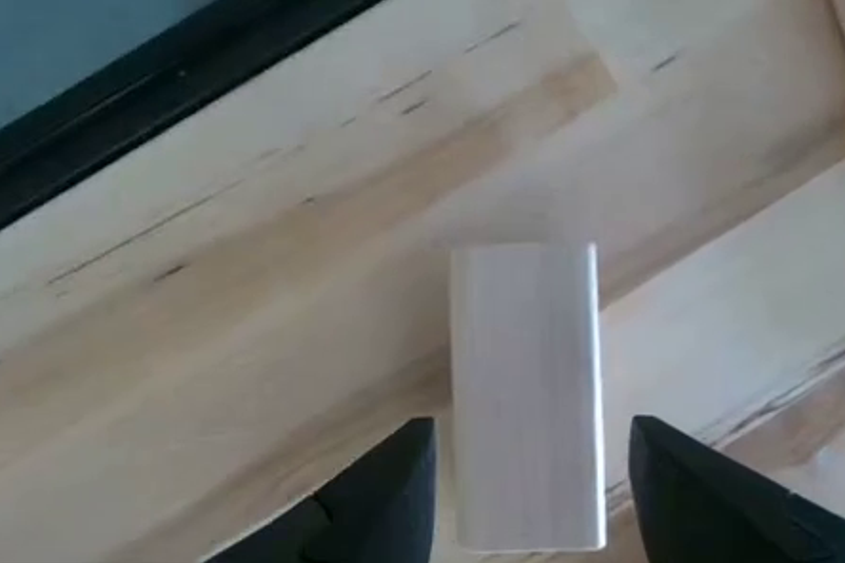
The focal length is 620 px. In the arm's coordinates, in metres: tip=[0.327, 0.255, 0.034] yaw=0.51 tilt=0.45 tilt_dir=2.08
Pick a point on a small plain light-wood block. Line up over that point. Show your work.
Small plain light-wood block: at (522, 286)
Where the gripper would land: (535, 435)
Gap right in the picture ≈ -0.002 m
Gap up in the picture ≈ 0.029 m
Picture right, in the arm's axes = (cos(yaw), sin(yaw)) = (cos(0.51), sin(0.51)) = (0.873, 0.488)
Picture up, in the arm's axes = (-sin(yaw), cos(yaw)) = (-0.488, 0.873)
Move = gap right × picture right + gap up × picture up = -0.002 × (0.873, 0.488) + 0.029 × (-0.488, 0.873) = (-0.016, 0.024) m
Goal = tip + move = (0.327, 0.255) + (-0.016, 0.024) = (0.311, 0.279) m
Distance to move = √((-0.016)² + 0.024²) = 0.029 m
Already lined up (within 0.02 m)? 0.029 ≥ 0.02, so no
